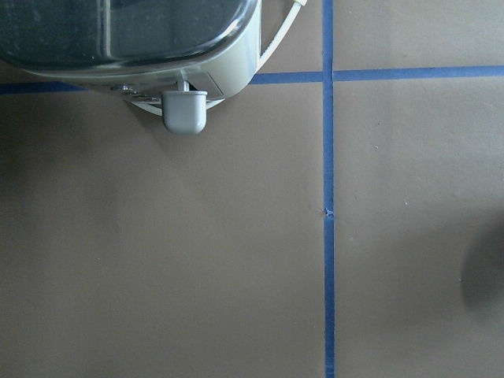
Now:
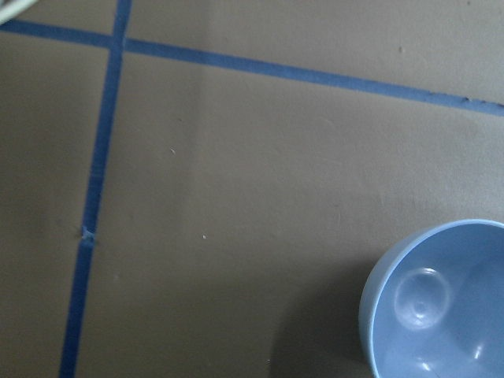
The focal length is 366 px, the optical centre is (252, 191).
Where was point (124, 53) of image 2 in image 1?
[333, 82]
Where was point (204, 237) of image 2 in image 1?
[406, 203]
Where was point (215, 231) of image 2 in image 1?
[413, 198]
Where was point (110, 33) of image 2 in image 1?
[322, 69]
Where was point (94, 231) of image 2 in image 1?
[332, 209]
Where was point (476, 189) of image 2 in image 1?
out of view
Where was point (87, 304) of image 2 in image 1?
[335, 257]
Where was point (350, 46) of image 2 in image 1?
[502, 40]
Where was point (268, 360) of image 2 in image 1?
[459, 280]
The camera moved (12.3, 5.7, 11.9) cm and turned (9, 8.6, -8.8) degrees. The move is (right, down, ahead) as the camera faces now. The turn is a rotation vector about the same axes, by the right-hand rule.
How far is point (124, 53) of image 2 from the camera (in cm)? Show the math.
In image 1: (333, 82)
Lens distortion: small
With the camera's turn undone = (333, 82) rotated by (-9, -8.6, 8.8) degrees = (286, 153)
Parallax in x = 286 - 124 = 162 px
Pixels from centre = 286 - 252 = 34 px
Depth = (focal length · move right - pixels from centre · move ahead) / parallax = (366 · 12.3 - 34 · 11.9) / 162 = (4501.8 - 404.6) / 162 = 4097.2 / 162 = 25.3 cm
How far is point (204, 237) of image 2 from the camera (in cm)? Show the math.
In image 1: (406, 203)
Lens distortion: small
With the camera's turn undone = (406, 203) rotated by (-9, -8.6, 8.8) degrees = (340, 278)
Parallax in x = 340 - 204 = 136 px
Pixels from centre = 340 - 252 = 88 px
Depth = (focal length · move right - pixels from centre · move ahead) / parallax = (366 · 12.3 - 88 · 11.9) / 136 = (4501.8 - 1047.2) / 136 = 3454.6 / 136 = 25.4 cm
